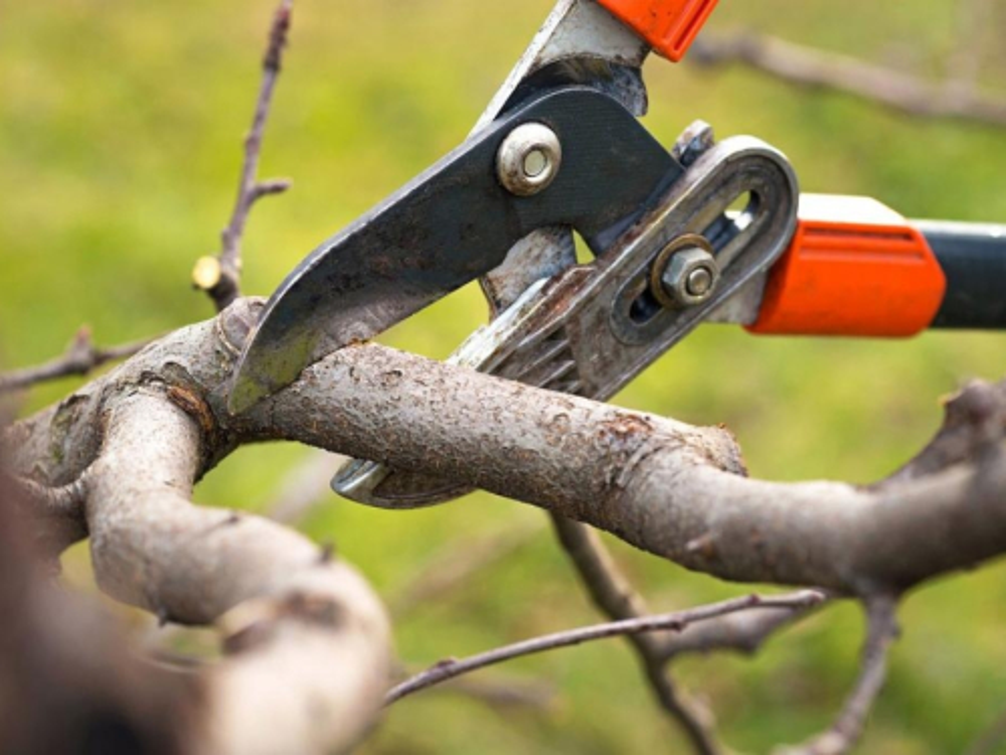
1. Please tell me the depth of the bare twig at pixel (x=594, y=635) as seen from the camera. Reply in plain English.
It's about 0.523 meters away.
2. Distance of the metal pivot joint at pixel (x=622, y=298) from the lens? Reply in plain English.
Close to 0.549 meters.
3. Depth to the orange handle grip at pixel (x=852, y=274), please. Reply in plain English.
That's 0.576 meters.
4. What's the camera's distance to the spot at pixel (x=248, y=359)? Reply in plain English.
Estimated at 0.502 meters.
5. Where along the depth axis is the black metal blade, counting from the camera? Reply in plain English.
Roughly 0.521 meters from the viewpoint.
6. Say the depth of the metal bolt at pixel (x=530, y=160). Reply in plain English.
Roughly 0.523 meters from the viewpoint.
